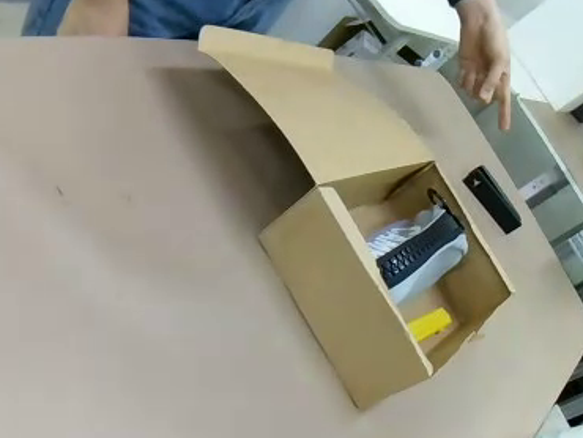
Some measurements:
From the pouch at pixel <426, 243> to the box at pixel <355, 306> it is 4 inches.
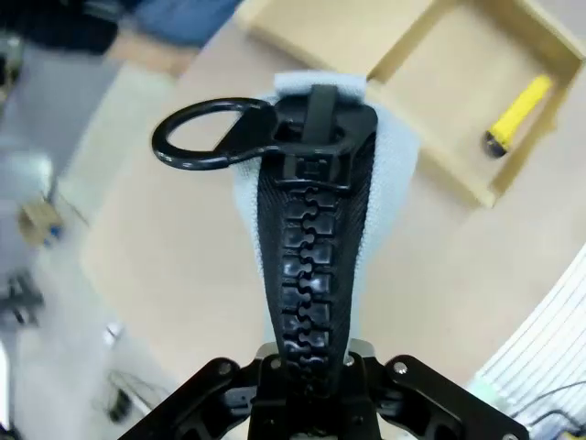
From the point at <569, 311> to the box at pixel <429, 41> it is 22 inches.
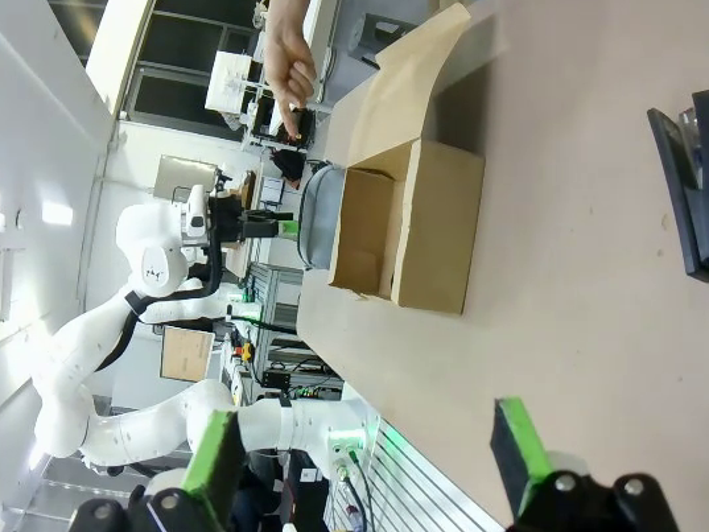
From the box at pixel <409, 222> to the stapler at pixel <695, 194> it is 12 inches.
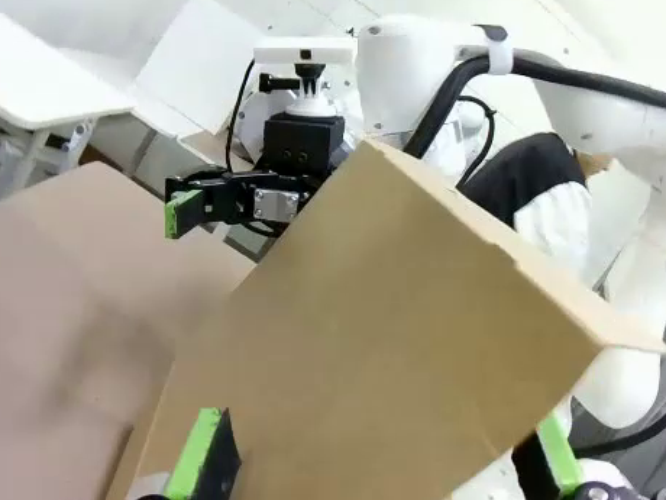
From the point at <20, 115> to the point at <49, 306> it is 18 inches.
